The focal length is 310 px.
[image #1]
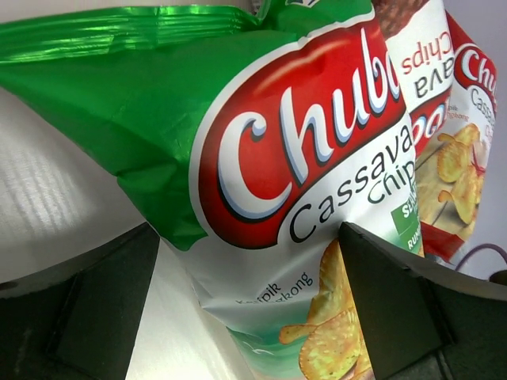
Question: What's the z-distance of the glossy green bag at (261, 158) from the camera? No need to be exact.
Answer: 0.10 metres.

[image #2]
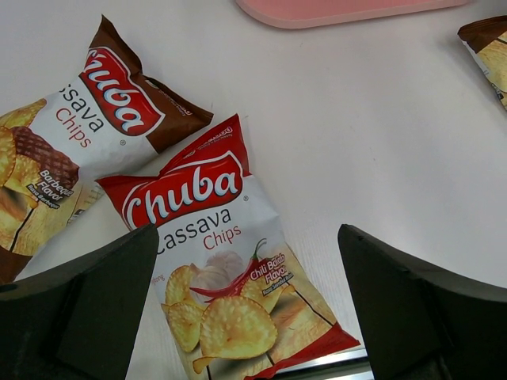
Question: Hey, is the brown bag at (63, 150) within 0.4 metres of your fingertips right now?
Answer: Yep.

